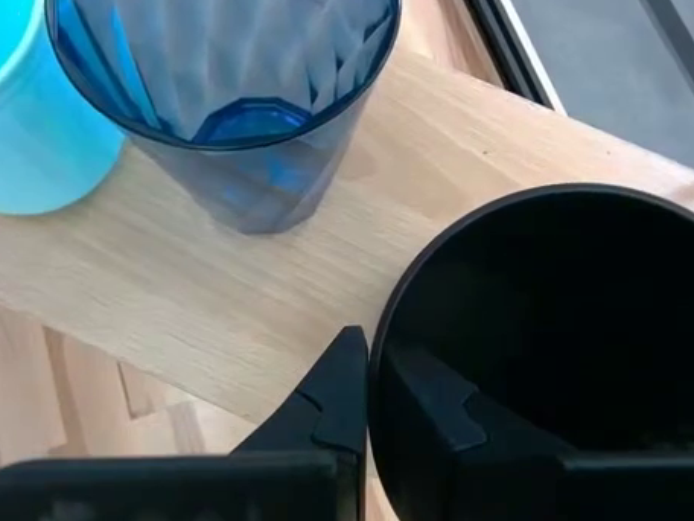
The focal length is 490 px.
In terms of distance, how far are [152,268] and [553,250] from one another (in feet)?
0.547

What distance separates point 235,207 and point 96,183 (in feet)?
0.281

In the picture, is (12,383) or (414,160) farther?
(12,383)

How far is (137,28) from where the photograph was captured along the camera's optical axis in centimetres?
14.8

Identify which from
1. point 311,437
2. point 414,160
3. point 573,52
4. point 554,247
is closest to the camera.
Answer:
point 311,437

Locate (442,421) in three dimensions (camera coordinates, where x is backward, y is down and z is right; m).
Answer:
(-0.068, 0.022, 0.013)

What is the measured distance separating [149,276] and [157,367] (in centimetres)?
4.0

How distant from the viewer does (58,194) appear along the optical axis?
200 millimetres

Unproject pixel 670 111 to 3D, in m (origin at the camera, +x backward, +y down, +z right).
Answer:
(-1.483, -0.439, 0.957)

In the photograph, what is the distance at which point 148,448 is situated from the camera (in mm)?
335

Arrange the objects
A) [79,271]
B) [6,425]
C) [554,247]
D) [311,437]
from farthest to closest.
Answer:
[6,425], [79,271], [554,247], [311,437]

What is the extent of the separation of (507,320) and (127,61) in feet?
0.442

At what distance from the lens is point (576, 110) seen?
1.454m

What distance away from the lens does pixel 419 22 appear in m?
0.439

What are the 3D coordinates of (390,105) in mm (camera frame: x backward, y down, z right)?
(-247, -77, 21)

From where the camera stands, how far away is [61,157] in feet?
0.599

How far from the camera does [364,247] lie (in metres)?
0.228

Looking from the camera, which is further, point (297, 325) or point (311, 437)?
point (297, 325)

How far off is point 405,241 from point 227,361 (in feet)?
0.315

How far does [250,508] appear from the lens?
1.37 inches

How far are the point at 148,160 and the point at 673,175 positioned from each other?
257 millimetres

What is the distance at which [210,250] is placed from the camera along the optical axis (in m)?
0.222
